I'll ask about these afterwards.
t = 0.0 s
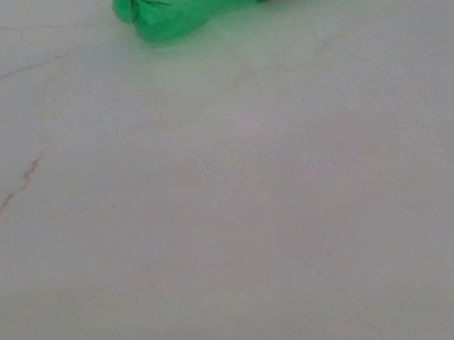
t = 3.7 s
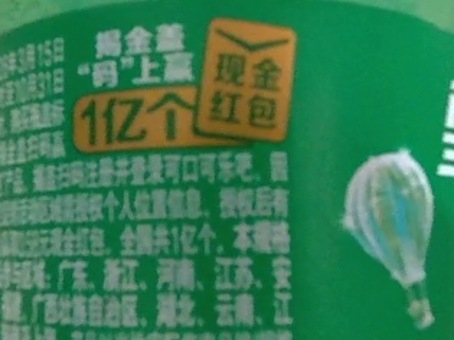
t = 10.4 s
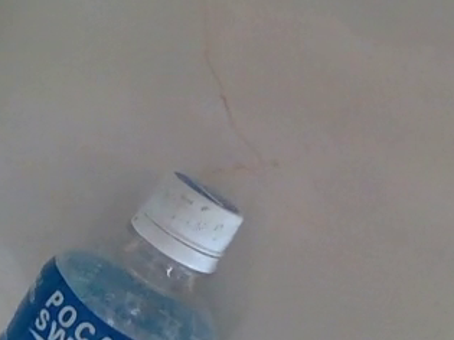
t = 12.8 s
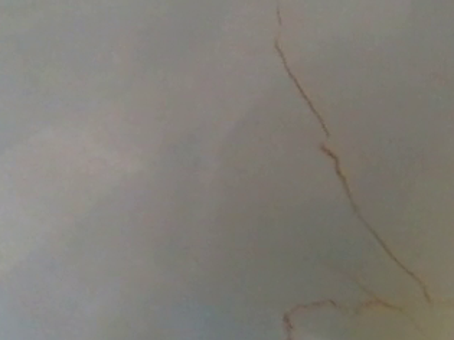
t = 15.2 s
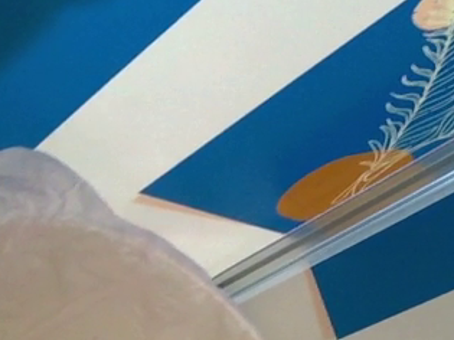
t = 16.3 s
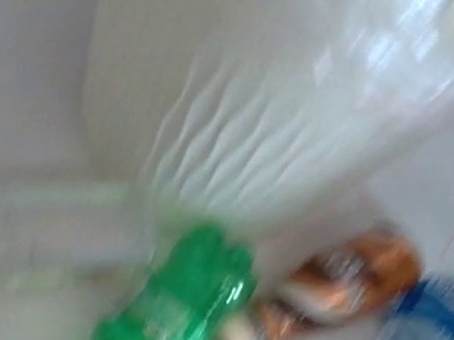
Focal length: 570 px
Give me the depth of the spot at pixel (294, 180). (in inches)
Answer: 12.8 inches
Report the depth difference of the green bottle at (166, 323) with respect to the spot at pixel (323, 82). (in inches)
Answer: 3.6 inches
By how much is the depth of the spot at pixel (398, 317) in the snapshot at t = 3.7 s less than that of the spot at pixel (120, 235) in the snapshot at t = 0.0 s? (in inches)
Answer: 5.6 inches
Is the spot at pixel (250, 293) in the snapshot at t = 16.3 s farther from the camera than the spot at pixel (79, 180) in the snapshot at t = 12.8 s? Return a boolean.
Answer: true
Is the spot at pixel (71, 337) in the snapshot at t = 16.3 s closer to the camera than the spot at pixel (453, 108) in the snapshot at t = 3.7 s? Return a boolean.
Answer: false
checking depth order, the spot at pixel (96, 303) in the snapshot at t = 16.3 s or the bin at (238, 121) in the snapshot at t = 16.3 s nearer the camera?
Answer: the bin at (238, 121) in the snapshot at t = 16.3 s
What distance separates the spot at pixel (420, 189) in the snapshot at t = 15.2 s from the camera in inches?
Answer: 25.2 inches
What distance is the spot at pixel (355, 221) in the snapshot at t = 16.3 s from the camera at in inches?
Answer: 19.6 inches
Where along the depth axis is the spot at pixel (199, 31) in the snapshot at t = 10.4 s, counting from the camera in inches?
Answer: 8.6 inches
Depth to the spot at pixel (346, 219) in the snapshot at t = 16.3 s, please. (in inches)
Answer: 19.5 inches
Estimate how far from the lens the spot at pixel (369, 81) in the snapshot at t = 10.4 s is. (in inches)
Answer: 8.0 inches
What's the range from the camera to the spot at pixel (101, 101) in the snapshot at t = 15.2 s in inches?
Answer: 16.3 inches
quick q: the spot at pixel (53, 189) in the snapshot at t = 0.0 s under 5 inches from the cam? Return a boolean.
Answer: false
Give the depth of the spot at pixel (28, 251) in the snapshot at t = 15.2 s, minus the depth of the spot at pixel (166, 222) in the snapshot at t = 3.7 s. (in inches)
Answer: 6.2 inches
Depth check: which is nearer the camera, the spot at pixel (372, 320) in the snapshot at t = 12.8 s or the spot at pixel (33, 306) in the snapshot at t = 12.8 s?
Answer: the spot at pixel (372, 320) in the snapshot at t = 12.8 s
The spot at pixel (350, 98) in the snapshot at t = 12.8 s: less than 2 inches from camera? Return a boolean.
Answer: false
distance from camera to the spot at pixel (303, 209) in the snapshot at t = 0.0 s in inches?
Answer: 7.8 inches
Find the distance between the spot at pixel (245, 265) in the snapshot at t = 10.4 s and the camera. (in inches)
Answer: 8.3 inches
